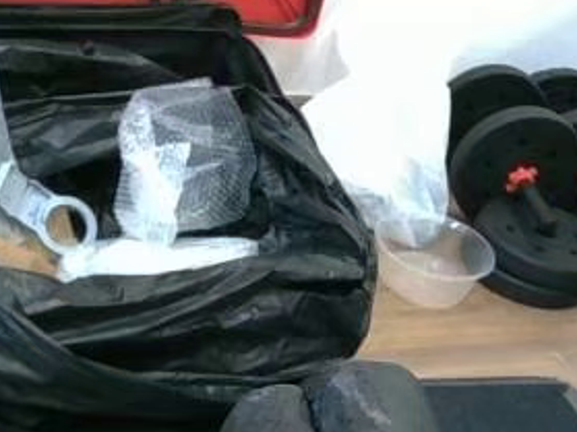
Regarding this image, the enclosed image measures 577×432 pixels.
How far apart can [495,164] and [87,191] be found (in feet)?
2.104

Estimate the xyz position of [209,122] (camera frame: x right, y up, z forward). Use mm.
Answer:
(-79, 93, 855)

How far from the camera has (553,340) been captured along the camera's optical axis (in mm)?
1111

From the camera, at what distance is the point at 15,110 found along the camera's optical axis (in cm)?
84.2

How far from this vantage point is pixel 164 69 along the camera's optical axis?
0.918 meters

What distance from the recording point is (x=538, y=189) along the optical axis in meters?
1.283

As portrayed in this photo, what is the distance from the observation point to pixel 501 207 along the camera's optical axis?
1.246 metres

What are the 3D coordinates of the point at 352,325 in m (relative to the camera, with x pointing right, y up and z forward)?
(0.062, -0.106, 0.805)

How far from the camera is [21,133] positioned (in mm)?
838

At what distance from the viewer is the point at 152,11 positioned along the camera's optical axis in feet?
3.064

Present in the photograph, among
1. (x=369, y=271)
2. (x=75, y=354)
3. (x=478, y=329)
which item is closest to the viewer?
(x=75, y=354)

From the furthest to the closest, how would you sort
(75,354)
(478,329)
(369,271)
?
(478,329), (369,271), (75,354)

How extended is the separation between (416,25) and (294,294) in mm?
627

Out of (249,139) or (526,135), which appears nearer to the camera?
(249,139)

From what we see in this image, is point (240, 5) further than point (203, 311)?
Yes

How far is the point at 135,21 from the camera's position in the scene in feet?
3.028

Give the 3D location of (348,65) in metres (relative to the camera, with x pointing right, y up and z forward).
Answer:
(0.092, 0.230, 1.305)

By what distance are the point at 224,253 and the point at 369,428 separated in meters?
0.739

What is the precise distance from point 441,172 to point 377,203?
0.100 metres

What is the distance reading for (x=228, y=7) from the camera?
0.975m

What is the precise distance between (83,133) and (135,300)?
24.2 cm

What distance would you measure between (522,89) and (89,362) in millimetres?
953

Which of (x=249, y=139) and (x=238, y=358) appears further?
(x=249, y=139)
